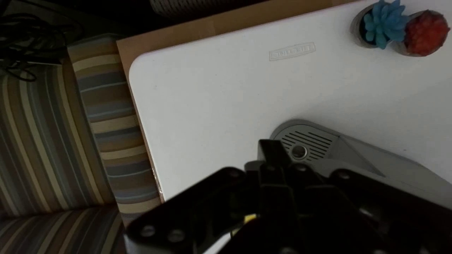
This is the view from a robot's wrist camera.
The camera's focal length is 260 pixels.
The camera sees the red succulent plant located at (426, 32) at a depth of 35.3 cm.
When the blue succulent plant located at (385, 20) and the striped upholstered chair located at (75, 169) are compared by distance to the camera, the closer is the blue succulent plant.
